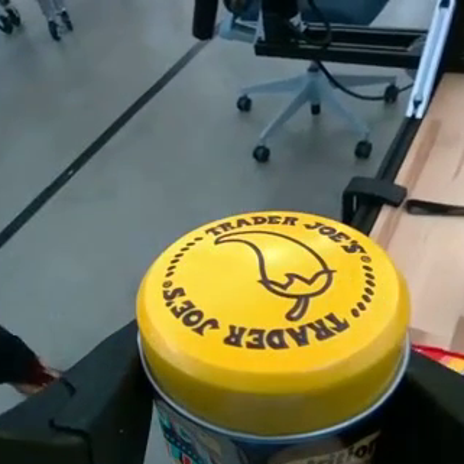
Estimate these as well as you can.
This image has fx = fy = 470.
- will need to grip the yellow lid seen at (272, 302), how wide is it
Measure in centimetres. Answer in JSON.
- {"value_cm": 4.3}
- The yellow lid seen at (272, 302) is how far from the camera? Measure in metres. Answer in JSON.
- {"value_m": 0.075}
